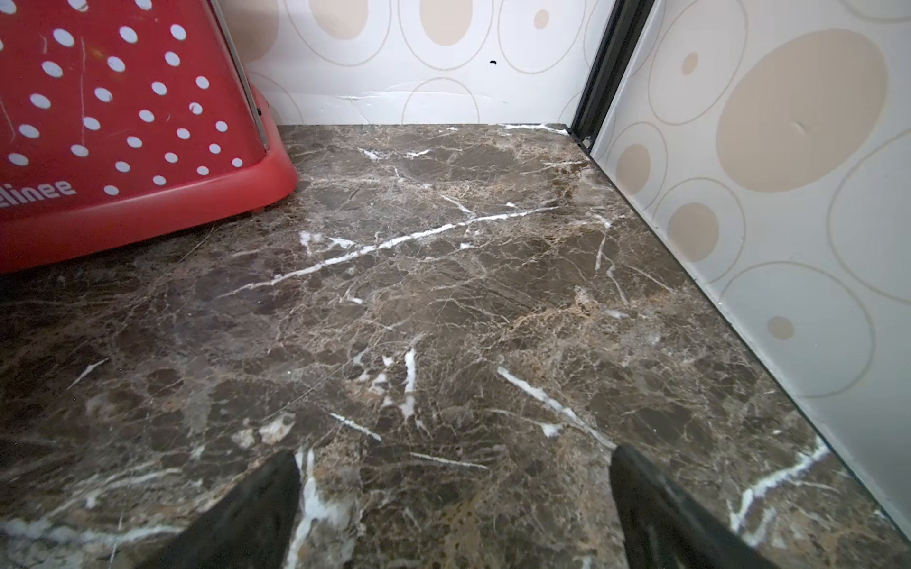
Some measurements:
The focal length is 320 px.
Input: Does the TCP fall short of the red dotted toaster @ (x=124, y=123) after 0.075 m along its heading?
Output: yes
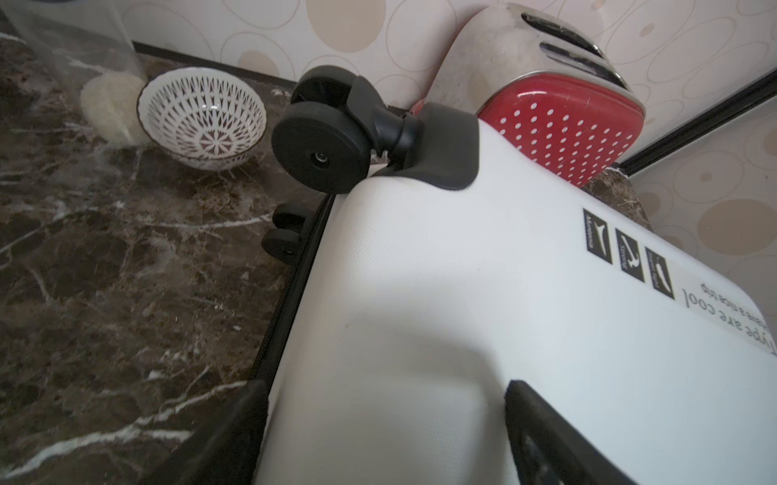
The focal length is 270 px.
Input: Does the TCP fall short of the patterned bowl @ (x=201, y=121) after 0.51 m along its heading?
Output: no
